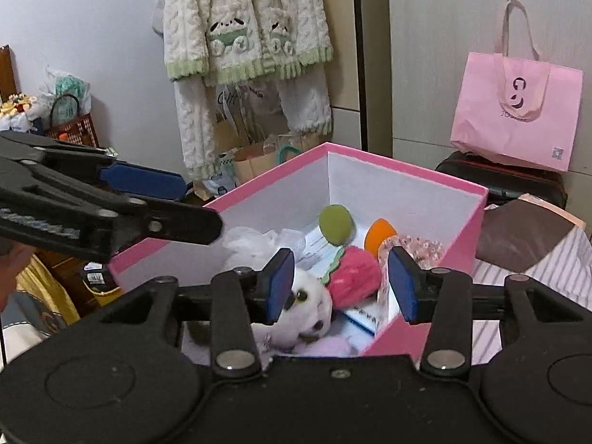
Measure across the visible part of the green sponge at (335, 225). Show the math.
Real size ≈ 4.2 cm
Edge pixels: (321, 233), (352, 217)
Apparent size = √((352 - 321)² + (233 - 217)²) = 35 px
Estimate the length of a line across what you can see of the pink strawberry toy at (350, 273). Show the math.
Real size ≈ 5.4 cm
Edge pixels: (338, 249), (364, 300)
Apparent size = √((364 - 338)² + (300 - 249)²) = 57 px
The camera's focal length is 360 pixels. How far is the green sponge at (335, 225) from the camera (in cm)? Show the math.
Depth = focal length × real size / apparent size = 360 × 4.2 / 35 = 43.2 cm
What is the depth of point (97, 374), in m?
0.041
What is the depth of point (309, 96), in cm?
131.6
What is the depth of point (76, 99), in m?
1.079
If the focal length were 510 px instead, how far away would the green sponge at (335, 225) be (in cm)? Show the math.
Depth = focal length × real size / apparent size = 510 × 4.2 / 35 = 61.2 cm
